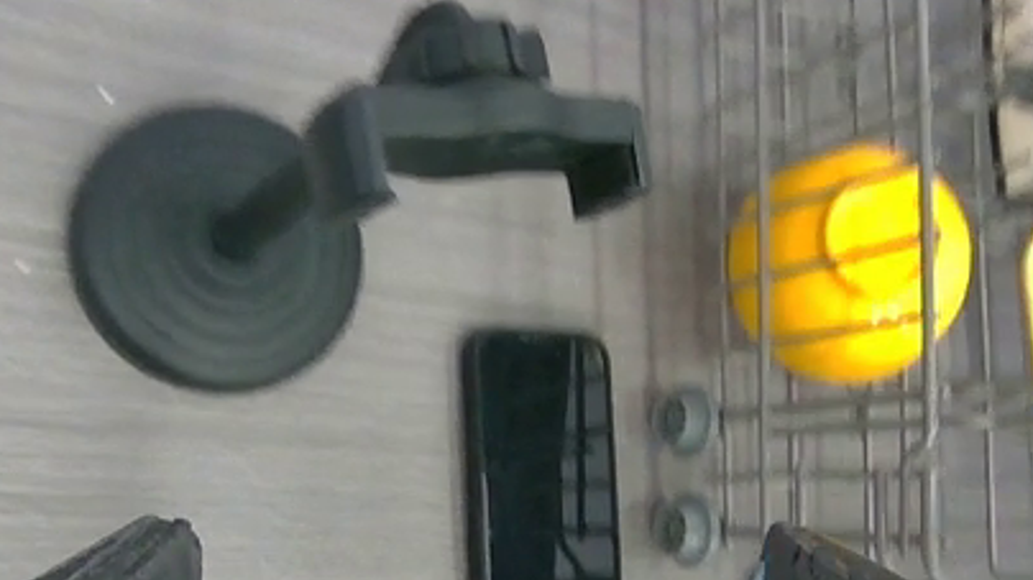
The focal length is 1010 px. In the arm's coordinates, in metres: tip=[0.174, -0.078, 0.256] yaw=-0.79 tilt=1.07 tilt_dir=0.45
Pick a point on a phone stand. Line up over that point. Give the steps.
Phone stand: pixel (218, 218)
Where the gripper would land: (128, 526)
Gap right in the image ≈ 0.024 m
Gap up in the image ≈ 0.114 m
Image right, in the arm's axes = (cos(yaw), sin(yaw)) = (cos(-0.79), sin(-0.79)) = (0.704, -0.710)
Image up, in the arm's axes = (-sin(yaw), cos(yaw)) = (0.710, 0.704)
Move = gap right × image right + gap up × image up = 0.024 × (0.704, -0.710) + 0.114 × (0.710, 0.704) = (0.098, 0.063) m
New position = tip + move = (0.174, -0.078) + (0.098, 0.063) = (0.272, -0.015) m
Distance to move = √(0.098² + 0.063²) = 0.117 m
Lined up to begin with (within 0.02 m)? 0.117 ≥ 0.02, so no
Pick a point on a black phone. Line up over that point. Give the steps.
Black phone: pixel (540, 473)
Where the gripper would land: (128, 526)
Gap right in the image ≈ 0.173 m
Gap up in the image ≈ 0.023 m
Image right, in the arm's axes = (cos(yaw), sin(yaw)) = (cos(-0.79), sin(-0.79)) = (0.704, -0.710)
Image up, in the arm's axes = (-sin(yaw), cos(yaw)) = (0.710, 0.704)
Move = gap right × image right + gap up × image up = 0.173 × (0.704, -0.710) + 0.023 × (0.710, 0.704) = (0.138, -0.107) m
New position = tip + move = (0.174, -0.078) + (0.138, -0.107) = (0.312, -0.185) m
Distance to move = √(0.138² + (-0.107)²) = 0.175 m
Lined up to begin with (within 0.02 m)? 0.175 ≥ 0.02, so no
